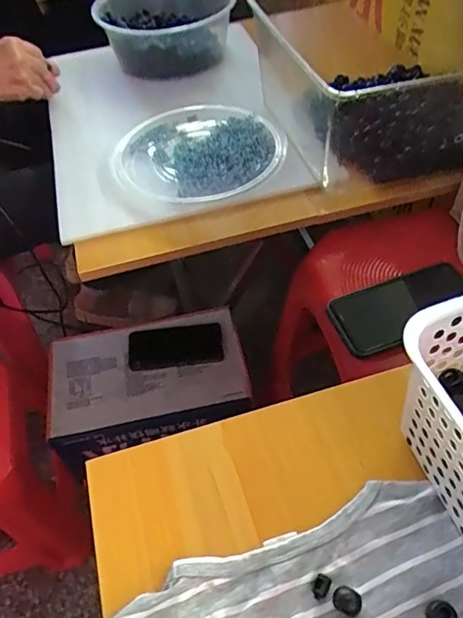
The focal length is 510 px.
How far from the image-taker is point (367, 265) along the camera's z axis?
0.65 metres

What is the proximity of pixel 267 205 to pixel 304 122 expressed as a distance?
0.16m

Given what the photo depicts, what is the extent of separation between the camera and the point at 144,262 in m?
0.61

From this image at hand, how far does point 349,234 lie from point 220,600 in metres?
0.48

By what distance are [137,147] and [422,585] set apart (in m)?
0.63

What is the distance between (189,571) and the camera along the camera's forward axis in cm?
33.4

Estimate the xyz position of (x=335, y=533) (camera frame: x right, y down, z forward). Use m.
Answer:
(0.072, 0.155, 0.349)

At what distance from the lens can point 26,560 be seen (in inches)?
30.94

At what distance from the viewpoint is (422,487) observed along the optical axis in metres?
0.36

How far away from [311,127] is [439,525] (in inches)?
21.71

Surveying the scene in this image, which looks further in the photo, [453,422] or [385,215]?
[385,215]

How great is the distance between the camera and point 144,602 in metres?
0.32

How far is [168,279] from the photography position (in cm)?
117.8

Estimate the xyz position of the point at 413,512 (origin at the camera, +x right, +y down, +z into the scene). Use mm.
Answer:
(126, 141, 349)

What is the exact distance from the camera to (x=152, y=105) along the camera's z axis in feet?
2.98

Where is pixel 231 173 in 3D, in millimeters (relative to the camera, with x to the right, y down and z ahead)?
(0, -178, 666)

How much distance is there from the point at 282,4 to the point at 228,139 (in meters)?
0.47

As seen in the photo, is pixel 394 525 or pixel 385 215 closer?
pixel 394 525

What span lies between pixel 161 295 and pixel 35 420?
0.39 m

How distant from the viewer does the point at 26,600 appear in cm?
82.8

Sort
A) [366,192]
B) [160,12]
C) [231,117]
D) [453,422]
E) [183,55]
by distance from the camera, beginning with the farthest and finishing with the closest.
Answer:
[160,12]
[183,55]
[231,117]
[366,192]
[453,422]

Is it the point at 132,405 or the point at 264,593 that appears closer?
the point at 264,593

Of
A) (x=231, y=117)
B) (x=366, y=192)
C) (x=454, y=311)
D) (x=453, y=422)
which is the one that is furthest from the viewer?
(x=231, y=117)
